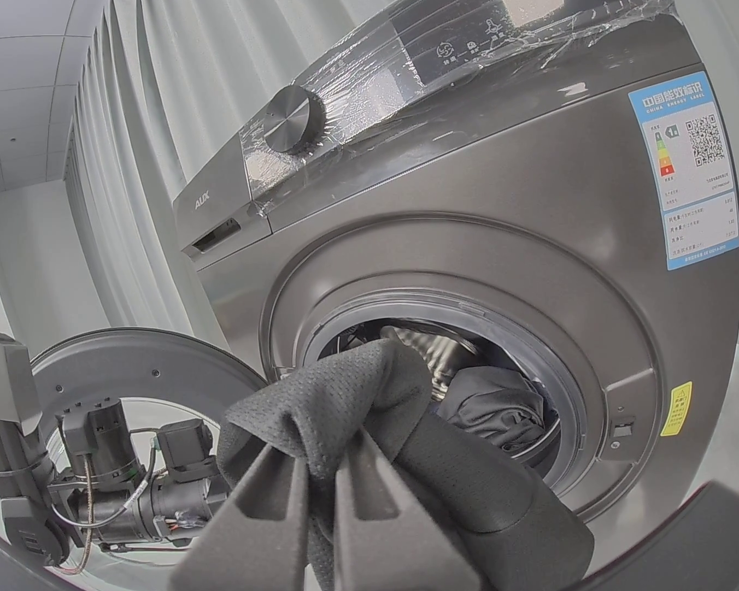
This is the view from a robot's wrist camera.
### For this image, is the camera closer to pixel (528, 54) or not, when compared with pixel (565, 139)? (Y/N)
Y

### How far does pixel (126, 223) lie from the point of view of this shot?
137.8 centimetres

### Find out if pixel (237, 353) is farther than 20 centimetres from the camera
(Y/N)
Y

